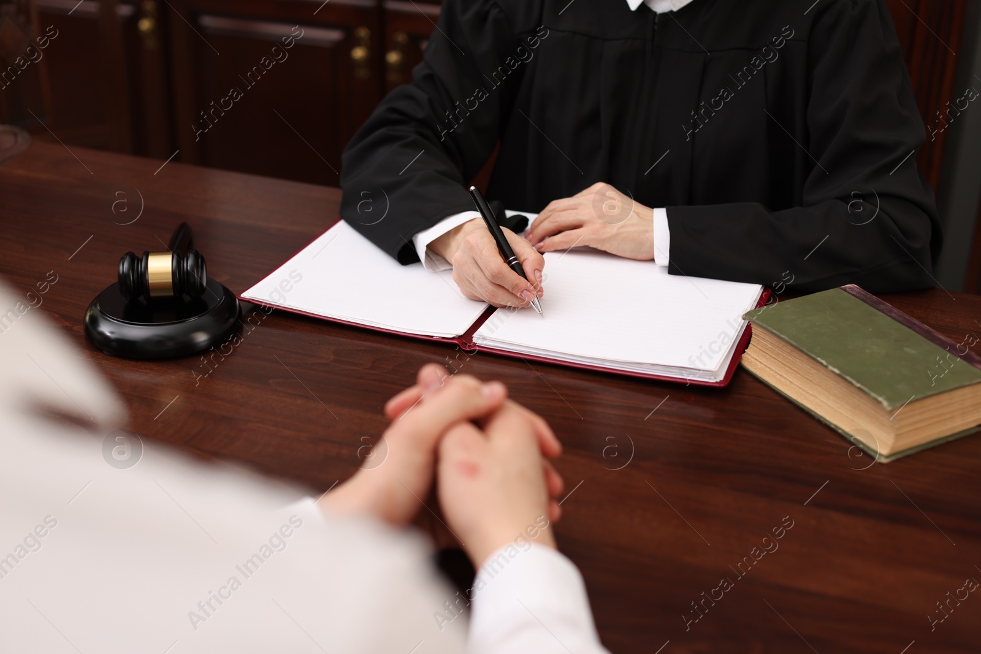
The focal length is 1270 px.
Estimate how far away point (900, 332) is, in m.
0.972
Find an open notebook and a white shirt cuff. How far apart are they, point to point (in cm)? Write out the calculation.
Open notebook: pixel (570, 303), depth ≈ 109.2 cm
White shirt cuff: pixel (435, 235), depth ≈ 116.7 cm
Difference across the image ≈ 13.6 cm
Depth difference = 116.7 − 109.2 = 7.5 cm
Total distance = √(difference across the image² + depth difference²) = √(13.6² + 7.5²) = 15.5 cm
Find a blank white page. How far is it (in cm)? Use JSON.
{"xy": [627, 317], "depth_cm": 106.8}
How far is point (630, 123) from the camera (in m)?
1.417
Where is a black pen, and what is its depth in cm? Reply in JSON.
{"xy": [500, 239], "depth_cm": 110.8}
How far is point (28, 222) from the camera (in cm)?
125.4
